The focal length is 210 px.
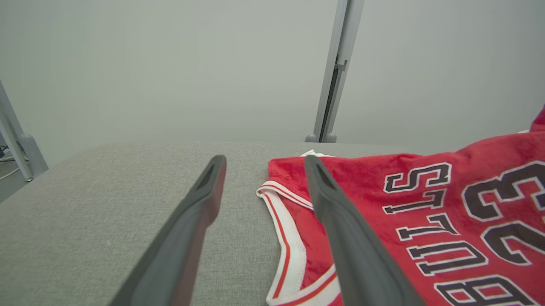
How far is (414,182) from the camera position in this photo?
235 millimetres

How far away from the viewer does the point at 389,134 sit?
0.832 m

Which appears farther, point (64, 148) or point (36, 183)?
point (64, 148)

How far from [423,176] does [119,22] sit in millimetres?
785

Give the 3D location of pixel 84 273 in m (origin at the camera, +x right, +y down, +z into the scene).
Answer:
(-0.165, 0.114, 0.174)

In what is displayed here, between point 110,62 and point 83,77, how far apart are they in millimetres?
108

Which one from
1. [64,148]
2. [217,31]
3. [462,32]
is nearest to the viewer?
[217,31]

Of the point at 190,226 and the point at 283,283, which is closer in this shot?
the point at 190,226

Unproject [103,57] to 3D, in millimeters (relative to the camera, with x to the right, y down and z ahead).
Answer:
(-497, -267, 602)

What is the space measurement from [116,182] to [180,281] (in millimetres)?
308

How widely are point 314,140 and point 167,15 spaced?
0.616 metres

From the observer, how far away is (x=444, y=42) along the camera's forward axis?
66.8cm

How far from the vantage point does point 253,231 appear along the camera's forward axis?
22.6 cm

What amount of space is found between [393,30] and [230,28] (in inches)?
20.07

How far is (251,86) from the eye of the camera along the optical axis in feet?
2.242

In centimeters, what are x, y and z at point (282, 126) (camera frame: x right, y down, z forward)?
(4.5, -7.1, 76.3)

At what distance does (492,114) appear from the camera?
2.676ft

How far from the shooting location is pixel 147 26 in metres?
0.578

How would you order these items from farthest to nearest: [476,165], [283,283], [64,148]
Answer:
[64,148]
[476,165]
[283,283]

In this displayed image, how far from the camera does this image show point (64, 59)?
1.950 ft

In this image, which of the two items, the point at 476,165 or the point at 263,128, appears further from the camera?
the point at 263,128

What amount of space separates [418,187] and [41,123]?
1.063 meters

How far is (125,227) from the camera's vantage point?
0.723 ft
